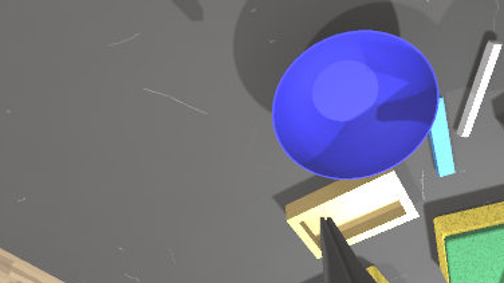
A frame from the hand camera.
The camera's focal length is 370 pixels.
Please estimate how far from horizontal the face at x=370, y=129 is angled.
40 degrees
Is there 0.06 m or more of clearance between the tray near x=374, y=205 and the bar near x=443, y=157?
No
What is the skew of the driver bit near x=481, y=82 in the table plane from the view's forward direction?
3 degrees
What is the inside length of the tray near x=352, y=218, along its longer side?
0.07 m
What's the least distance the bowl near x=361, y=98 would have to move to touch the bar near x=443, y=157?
0.02 m
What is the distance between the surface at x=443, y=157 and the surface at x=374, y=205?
0.06 m
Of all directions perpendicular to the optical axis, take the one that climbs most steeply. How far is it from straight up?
58 degrees
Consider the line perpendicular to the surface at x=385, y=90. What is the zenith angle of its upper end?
36 degrees
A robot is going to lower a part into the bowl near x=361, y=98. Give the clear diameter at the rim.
0.09 m
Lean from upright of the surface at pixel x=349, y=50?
50 degrees
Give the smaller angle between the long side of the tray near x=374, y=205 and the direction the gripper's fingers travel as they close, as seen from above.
31 degrees
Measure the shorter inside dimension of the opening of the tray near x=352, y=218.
0.04 m
